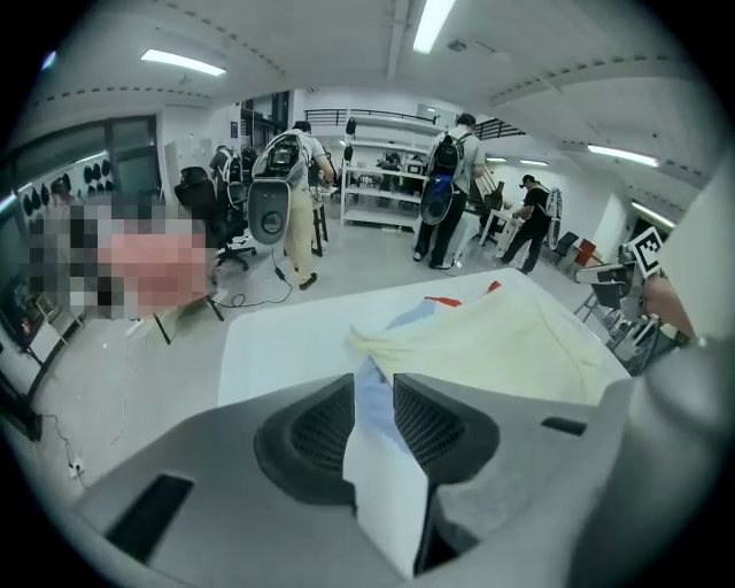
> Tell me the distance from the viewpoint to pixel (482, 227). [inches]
Approximately 120.5 in.
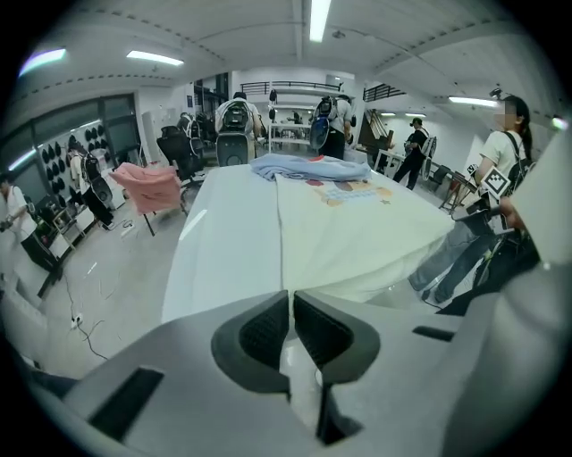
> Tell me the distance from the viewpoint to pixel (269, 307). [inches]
Approximately 3.1 in.
